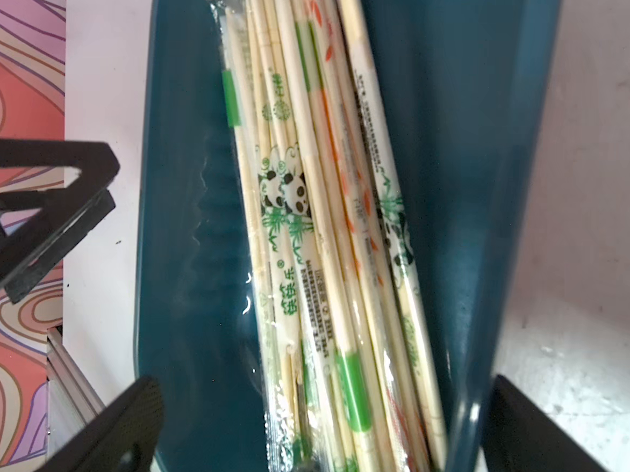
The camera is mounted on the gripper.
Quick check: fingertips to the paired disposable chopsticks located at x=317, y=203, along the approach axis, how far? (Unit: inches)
2.6

